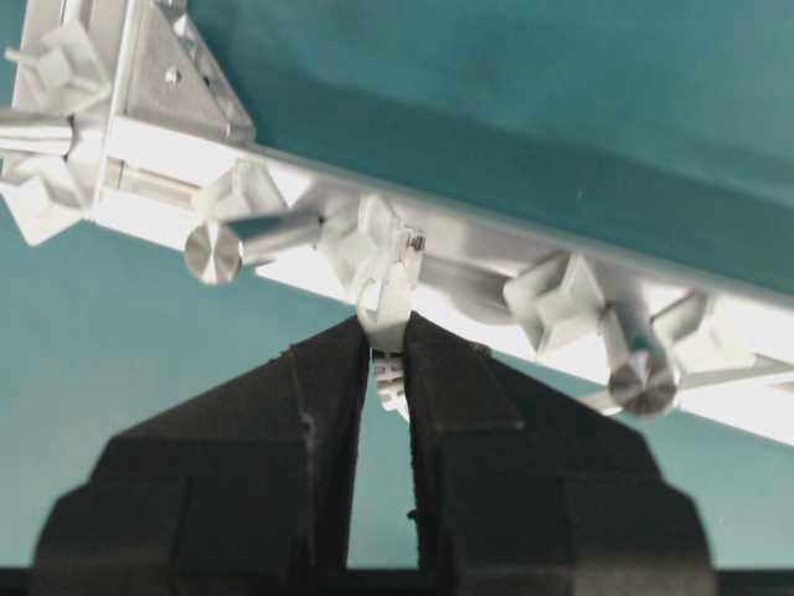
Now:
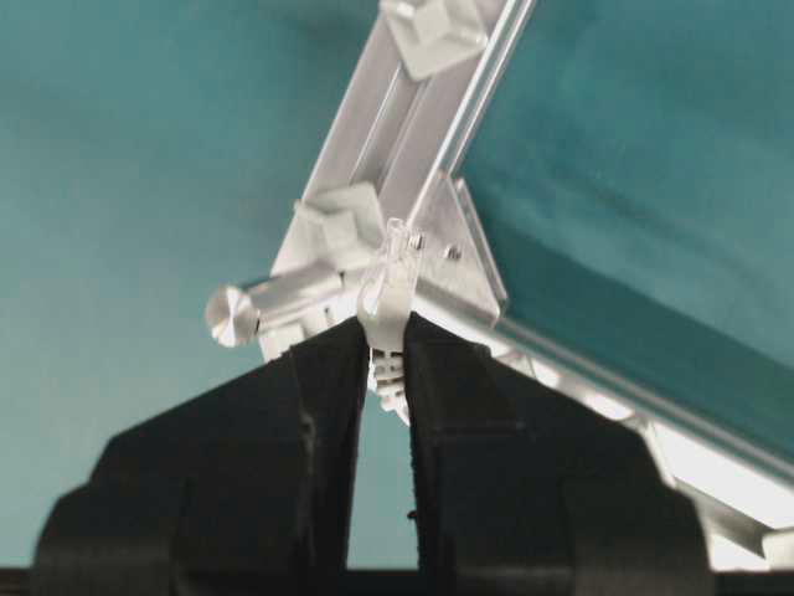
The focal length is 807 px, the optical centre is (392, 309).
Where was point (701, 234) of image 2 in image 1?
[417, 20]
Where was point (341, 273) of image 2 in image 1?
[70, 118]
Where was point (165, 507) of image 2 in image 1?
on the gripper
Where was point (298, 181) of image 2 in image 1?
hidden
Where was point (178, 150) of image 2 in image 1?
out of view
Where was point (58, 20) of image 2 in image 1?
out of view
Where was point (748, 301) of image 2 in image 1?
[473, 76]
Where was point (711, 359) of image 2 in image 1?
[453, 141]
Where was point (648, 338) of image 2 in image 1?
[393, 135]
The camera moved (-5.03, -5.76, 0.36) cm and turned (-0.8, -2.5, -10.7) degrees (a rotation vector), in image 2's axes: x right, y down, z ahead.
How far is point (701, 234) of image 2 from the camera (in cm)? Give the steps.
Match in image 1: (417, 20)
Lens distortion: small
With the camera's turn undone = (417, 20) rotated by (0.8, 2.5, 10.7) degrees = (507, 19)
Shift in y = 19 - 234 = -215 px
Pixels from centre = 19 - 309 = -290 px
Depth = (focal length · move down - pixels from centre · move ahead) / shift = (807 · (-5.76) - (-290) · 0.36) / (-215) = (-4648.32 - (-104.4)) / (-215) = -4543.92 / (-215) = 21.1 cm
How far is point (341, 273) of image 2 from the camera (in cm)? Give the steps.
Match in image 1: (70, 118)
Lens distortion: small
With the camera's turn undone = (70, 118) rotated by (0.8, 2.5, 10.7) degrees = (150, 56)
Shift in y = 56 - 273 = -217 px
Pixels from centre = 56 - 309 = -253 px
Depth = (focal length · move down - pixels from centre · move ahead) / shift = (807 · (-5.76) - (-253) · 0.36) / (-217) = (-4648.32 - (-91.08)) / (-217) = -4557.24 / (-217) = 21.0 cm
